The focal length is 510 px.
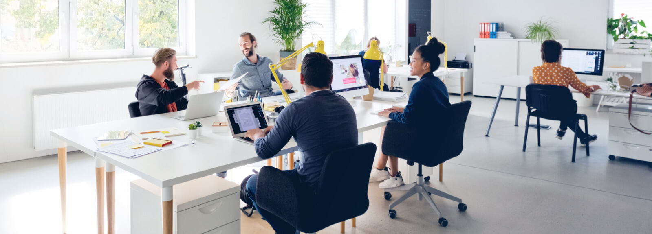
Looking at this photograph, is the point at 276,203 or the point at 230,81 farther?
the point at 230,81

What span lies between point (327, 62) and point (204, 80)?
12.2 ft

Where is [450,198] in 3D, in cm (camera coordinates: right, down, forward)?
(86, 57, 354)

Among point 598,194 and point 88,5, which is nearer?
point 598,194

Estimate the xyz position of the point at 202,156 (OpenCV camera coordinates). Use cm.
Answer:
(-60, 19, 248)

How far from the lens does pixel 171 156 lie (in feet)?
8.07

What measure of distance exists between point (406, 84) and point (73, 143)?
279 inches

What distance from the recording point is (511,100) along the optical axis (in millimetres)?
8641

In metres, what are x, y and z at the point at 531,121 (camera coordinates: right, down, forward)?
(2.71, 0.06, 6.74)

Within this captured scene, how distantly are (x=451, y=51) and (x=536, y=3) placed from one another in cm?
177

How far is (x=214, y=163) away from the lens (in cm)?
234

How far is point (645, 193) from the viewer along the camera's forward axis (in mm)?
3918

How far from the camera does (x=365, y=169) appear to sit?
2340 mm

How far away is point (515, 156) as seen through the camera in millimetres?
5031

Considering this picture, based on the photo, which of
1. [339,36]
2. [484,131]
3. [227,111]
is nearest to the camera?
[227,111]

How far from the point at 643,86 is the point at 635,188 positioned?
1.03 m

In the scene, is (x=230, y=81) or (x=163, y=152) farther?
(x=230, y=81)

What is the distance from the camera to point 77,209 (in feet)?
11.6

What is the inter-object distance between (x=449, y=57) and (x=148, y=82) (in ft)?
23.7

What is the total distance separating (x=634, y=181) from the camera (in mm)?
4211

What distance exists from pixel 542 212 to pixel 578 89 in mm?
1928

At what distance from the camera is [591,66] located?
555 cm

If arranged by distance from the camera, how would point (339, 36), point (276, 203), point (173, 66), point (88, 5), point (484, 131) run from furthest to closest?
1. point (339, 36)
2. point (484, 131)
3. point (88, 5)
4. point (173, 66)
5. point (276, 203)
